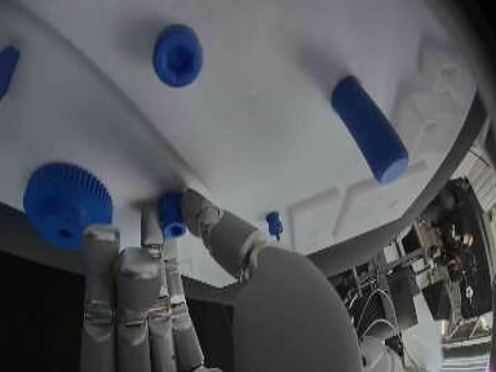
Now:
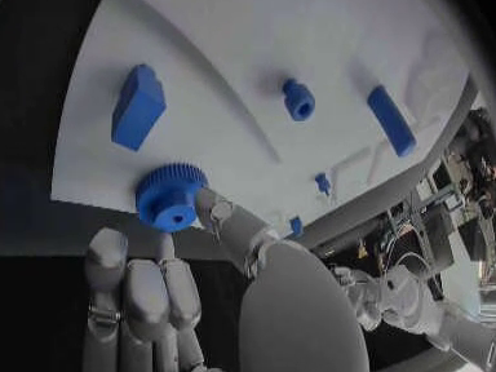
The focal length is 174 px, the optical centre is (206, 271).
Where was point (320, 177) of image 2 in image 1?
[272, 217]
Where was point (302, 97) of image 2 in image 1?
[176, 41]
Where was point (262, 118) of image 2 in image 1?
[148, 101]
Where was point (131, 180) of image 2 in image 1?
[23, 175]
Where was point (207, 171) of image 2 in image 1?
[106, 179]
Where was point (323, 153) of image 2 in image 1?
[271, 182]
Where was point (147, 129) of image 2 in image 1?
out of view
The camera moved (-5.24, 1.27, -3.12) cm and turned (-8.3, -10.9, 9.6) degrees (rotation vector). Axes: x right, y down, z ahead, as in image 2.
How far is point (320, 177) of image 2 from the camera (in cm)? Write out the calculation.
In image 1: (272, 217)
Lens distortion: too large to triangulate
Depth by eye ≈ 16.2 cm
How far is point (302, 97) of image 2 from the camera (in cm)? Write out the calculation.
In image 1: (176, 41)
Lens distortion: too large to triangulate
Depth by eye ≈ 5.4 cm
